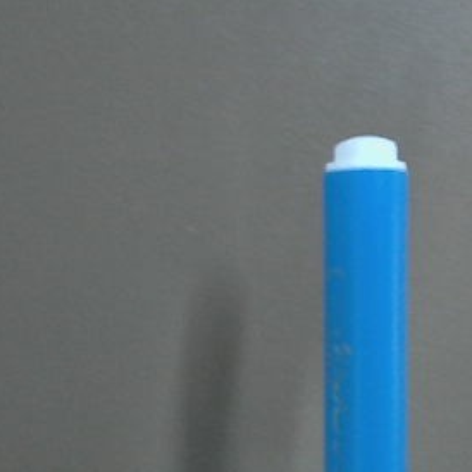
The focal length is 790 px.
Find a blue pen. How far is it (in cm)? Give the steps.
Location: (366, 174)
Edges: (326, 390), (405, 390)
Apparent size = 405 - 326 = 79 px
Actual size: about 1.4 cm
Depth = focal length * actual size / apparent size = 790 * 1.4 / 79 = 14.0 cm
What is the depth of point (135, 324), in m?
0.225
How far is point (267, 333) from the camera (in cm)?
22.9
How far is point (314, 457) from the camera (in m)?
0.230
